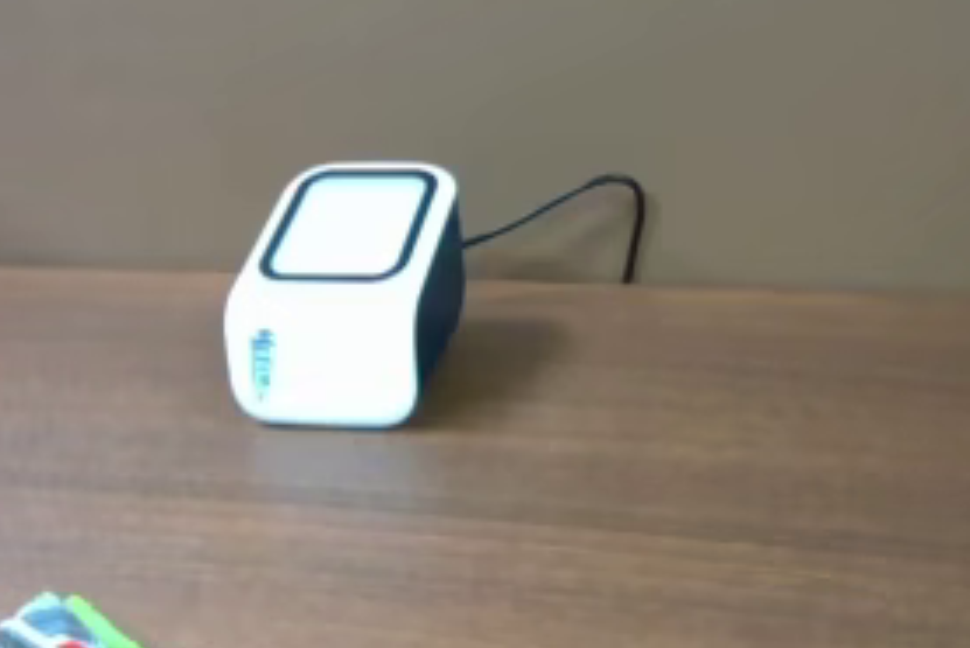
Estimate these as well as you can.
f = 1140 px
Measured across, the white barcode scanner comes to 10 cm.
